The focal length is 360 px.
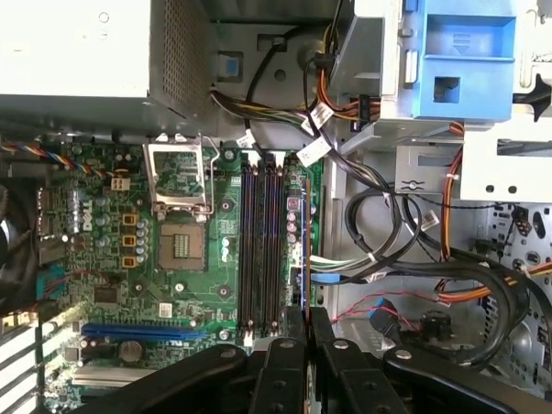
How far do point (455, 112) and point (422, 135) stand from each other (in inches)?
1.98

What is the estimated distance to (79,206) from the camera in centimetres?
31.7

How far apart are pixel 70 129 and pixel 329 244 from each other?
235 mm

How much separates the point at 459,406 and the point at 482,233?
27.0cm

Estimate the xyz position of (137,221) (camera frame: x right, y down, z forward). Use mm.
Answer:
(-120, 12, 314)

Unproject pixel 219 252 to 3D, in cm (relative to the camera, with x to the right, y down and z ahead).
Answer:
(-4.9, 3.9, 31.5)

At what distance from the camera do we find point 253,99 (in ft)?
1.030

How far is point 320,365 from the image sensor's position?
0.115 m

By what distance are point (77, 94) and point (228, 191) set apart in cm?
15.8

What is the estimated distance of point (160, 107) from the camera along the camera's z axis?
0.628ft

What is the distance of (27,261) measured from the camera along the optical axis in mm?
268

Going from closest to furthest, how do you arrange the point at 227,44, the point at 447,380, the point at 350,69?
the point at 447,380, the point at 350,69, the point at 227,44

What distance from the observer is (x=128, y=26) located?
0.538 feet

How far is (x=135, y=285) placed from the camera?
1.051 ft

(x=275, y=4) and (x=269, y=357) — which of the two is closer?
(x=269, y=357)

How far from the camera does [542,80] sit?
15.7 cm

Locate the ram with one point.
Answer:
[305, 248]

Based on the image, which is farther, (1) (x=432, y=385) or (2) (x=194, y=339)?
(2) (x=194, y=339)
